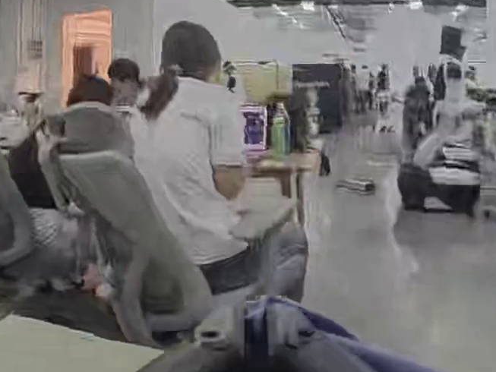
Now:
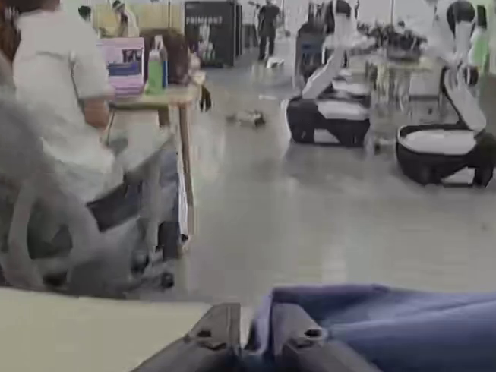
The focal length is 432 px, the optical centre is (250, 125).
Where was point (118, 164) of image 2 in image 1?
[238, 229]
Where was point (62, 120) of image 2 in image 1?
[194, 183]
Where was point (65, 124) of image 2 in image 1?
[196, 187]
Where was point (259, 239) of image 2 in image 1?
[370, 305]
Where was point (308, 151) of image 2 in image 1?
[417, 218]
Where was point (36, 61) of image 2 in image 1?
[178, 123]
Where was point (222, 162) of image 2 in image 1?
[329, 228]
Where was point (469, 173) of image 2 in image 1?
out of view
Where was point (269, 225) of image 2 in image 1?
[380, 291]
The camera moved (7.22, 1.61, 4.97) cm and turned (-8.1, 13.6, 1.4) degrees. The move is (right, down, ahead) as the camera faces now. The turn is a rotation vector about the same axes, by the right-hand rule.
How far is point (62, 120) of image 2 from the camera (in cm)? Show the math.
In image 1: (194, 183)
Lens distortion: too large to triangulate
Depth by eye ~ 107.9 cm
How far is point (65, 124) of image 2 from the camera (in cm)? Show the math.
In image 1: (196, 187)
Lens distortion: too large to triangulate
Depth by eye ~ 108.4 cm
